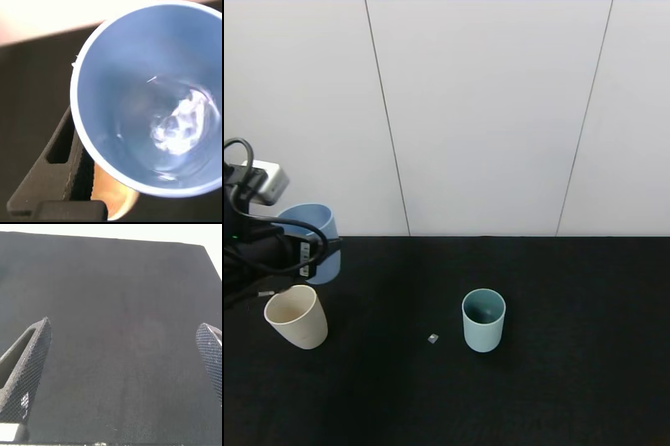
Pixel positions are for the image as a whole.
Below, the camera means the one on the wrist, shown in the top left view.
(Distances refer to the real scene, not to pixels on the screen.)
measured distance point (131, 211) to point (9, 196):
19 cm
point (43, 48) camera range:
44 cm
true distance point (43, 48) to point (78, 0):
11 cm
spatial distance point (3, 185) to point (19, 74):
20 cm
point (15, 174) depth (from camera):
37 cm
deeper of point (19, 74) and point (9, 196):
point (19, 74)
